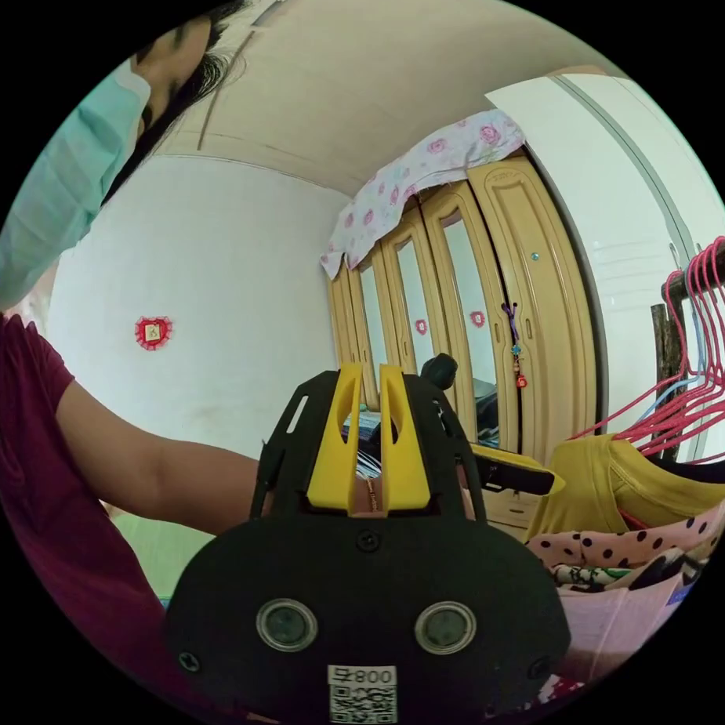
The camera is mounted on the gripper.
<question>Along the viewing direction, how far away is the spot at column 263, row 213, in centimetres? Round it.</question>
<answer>239</answer>
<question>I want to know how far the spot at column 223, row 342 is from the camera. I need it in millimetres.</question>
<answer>2219</answer>
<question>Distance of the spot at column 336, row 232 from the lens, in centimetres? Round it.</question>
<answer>283</answer>
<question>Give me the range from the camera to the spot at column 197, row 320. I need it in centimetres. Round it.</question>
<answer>204</answer>
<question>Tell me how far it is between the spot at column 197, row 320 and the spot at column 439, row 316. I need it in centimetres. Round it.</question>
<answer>259</answer>
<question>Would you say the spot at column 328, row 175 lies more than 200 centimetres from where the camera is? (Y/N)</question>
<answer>Y</answer>
